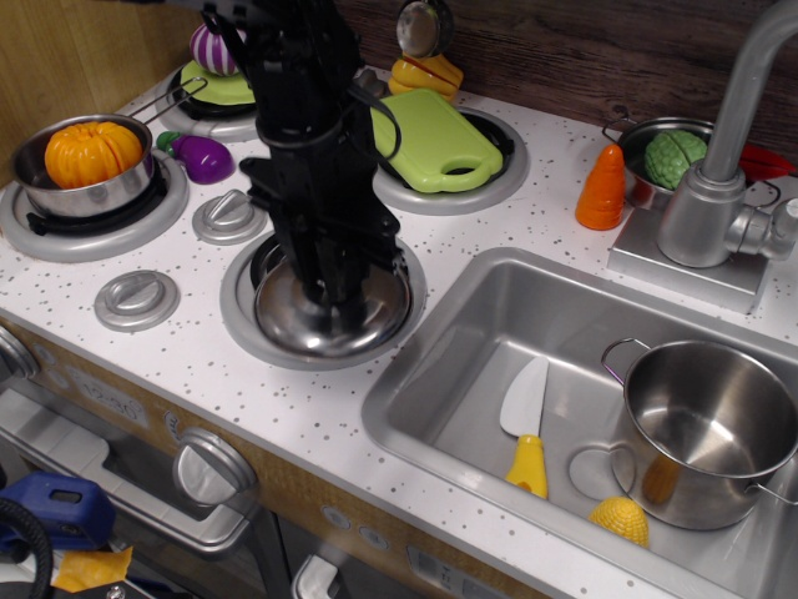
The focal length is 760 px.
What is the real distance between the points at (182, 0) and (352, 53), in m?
0.089
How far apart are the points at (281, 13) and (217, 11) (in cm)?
2.4
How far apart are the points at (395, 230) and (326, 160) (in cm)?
4.6
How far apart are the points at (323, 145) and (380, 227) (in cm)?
4.6
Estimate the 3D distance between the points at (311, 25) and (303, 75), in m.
0.025
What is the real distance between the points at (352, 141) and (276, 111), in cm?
4.3
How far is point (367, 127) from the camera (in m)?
0.366
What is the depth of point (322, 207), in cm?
36.4
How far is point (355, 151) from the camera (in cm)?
36.6
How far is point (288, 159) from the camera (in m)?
0.352
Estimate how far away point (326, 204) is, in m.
0.364
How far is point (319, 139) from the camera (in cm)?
33.3
